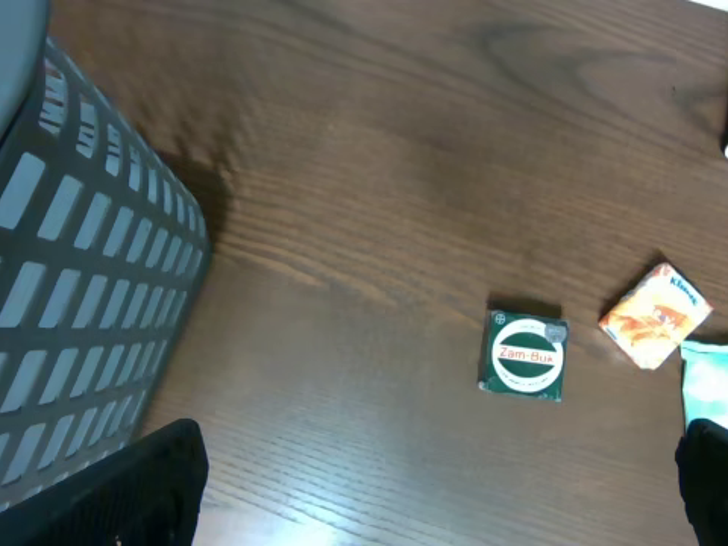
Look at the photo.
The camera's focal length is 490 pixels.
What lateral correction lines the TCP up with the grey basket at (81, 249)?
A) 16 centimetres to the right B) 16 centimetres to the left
B) 16 centimetres to the left
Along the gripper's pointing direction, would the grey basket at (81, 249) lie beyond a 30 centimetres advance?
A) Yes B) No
B) No
